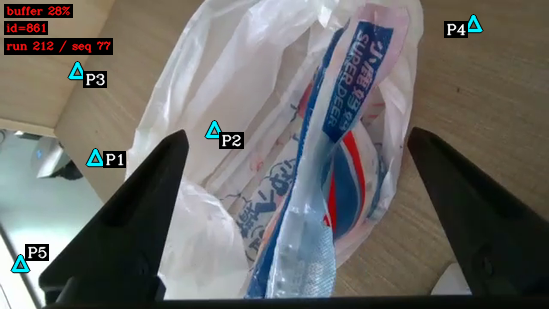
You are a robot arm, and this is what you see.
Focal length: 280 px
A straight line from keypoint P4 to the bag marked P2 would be 24 centimetres long.
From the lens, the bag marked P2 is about 29 centimetres away.
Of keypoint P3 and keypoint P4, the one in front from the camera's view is keypoint P4.
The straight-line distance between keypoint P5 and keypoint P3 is 191 centimetres.
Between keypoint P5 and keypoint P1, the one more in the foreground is keypoint P1.
